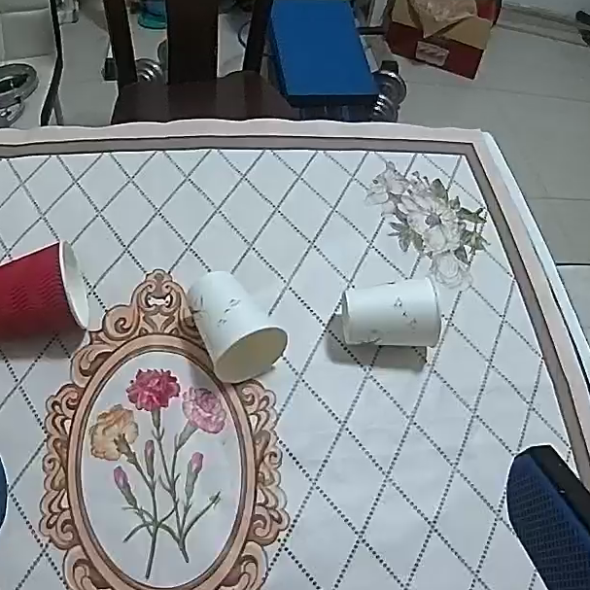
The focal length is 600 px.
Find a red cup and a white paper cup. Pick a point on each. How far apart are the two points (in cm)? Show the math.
Red cup: at (31, 295), depth ≈ 51.1 cm
White paper cup: at (242, 339), depth ≈ 50.6 cm
Offset in the image plane ≈ 19.3 cm
Depth offset = 51.1 − 50.6 = 0.5 cm
Total distance = √(offset in the image plane² + depth offset²) = √(19.3² + 0.5²) = 19.3 cm
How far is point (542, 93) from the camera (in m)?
2.159
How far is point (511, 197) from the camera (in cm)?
72.6
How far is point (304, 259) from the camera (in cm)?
64.2
